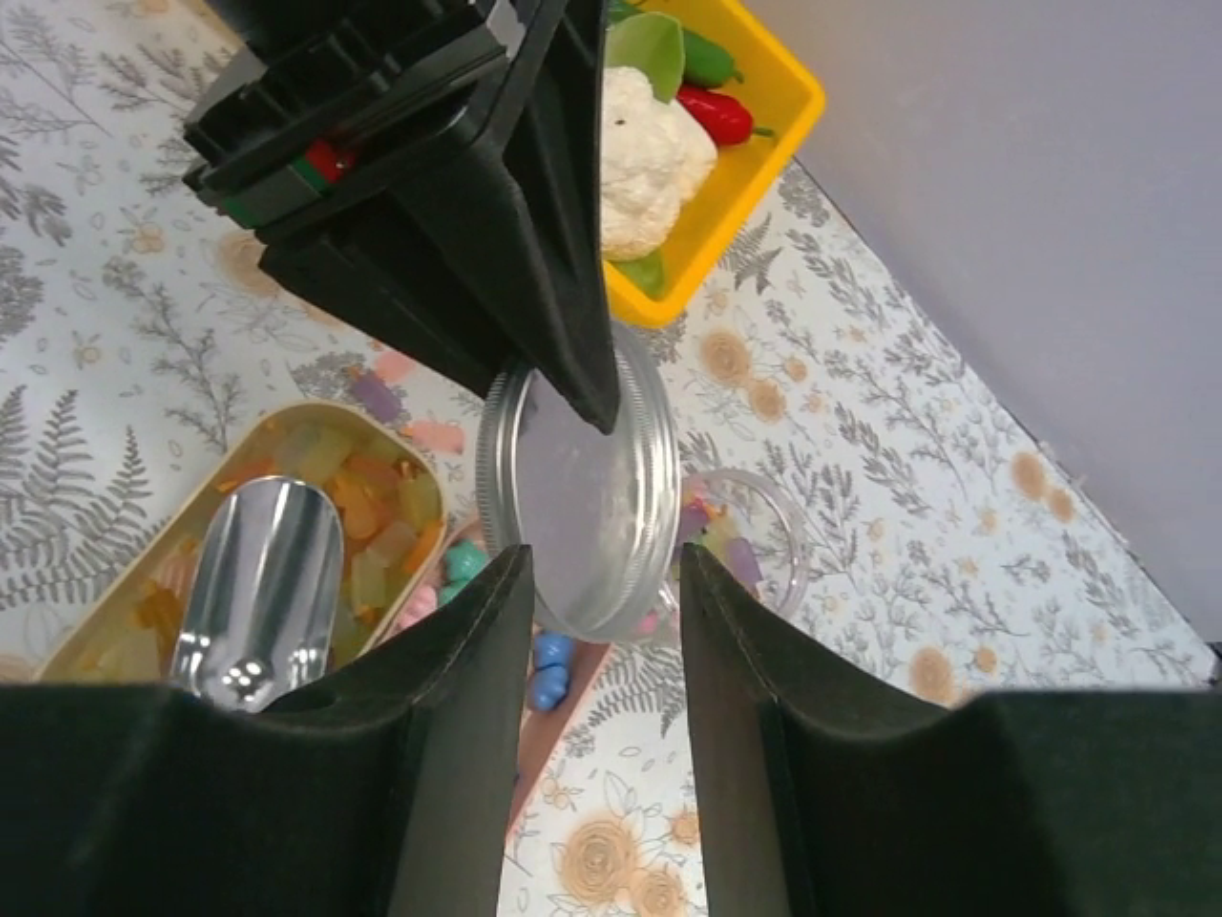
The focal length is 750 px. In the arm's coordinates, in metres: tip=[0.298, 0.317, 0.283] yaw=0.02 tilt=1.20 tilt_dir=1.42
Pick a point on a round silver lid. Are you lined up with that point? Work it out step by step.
Round silver lid: pixel (569, 491)
Spot straight below the gripper: (401, 642)
Error right in the picture ≈ 0.010 m
Error up in the picture ≈ 0.027 m
Picture right, in the arm's axes = (cos(yaw), sin(yaw)) = (cos(0.02), sin(0.02)) = (1.000, 0.020)
Picture up, in the arm's axes = (-sin(yaw), cos(yaw)) = (-0.020, 1.000)
Move = error right × picture right + error up × picture up = 0.010 × (1.000, 0.020) + 0.027 × (-0.020, 1.000) = (0.009, 0.027) m
New position = tip + move = (0.298, 0.317) + (0.009, 0.027) = (0.307, 0.344) m
Length of the move = √(0.009² + 0.027²) = 0.028 m
Lined up (within 0.02 m)? 0.028 ≥ 0.02, so no
